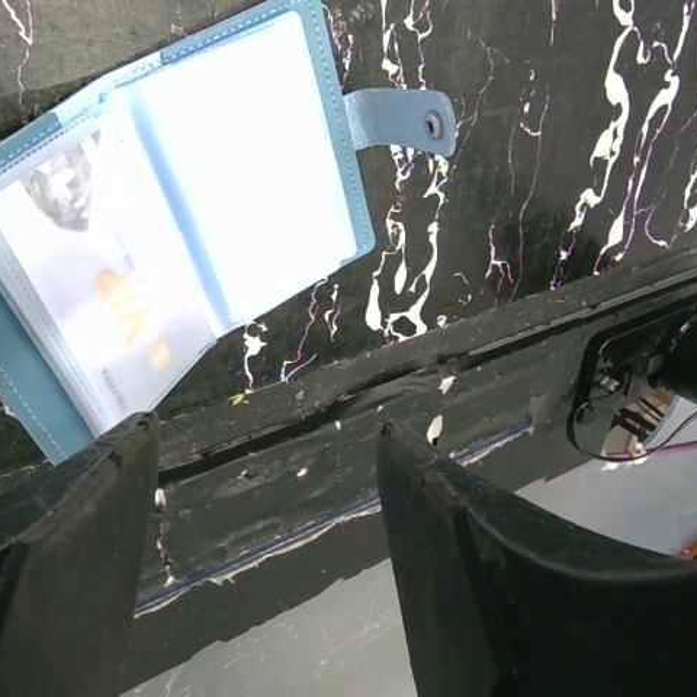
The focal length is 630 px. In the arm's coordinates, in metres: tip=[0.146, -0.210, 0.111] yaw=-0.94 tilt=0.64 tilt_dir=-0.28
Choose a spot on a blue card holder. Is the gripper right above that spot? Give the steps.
Blue card holder: pixel (87, 246)
Where the gripper would land: (148, 311)
Error right in the image ≈ -0.019 m
Error up in the image ≈ 0.027 m
Image right, in the arm's axes = (cos(yaw), sin(yaw)) = (cos(-0.94), sin(-0.94)) = (0.590, -0.808)
Image up, in the arm's axes = (-sin(yaw), cos(yaw)) = (0.808, 0.590)
Move = error right × image right + error up × image up = -0.019 × (0.590, -0.808) + 0.027 × (0.808, 0.590) = (0.011, 0.031) m
New position = tip + move = (0.146, -0.210) + (0.011, 0.031) = (0.157, -0.179) m
Distance to move = √(0.011² + 0.031²) = 0.033 m
Lined up (within 0.02 m)? 0.033 ≥ 0.02, so no
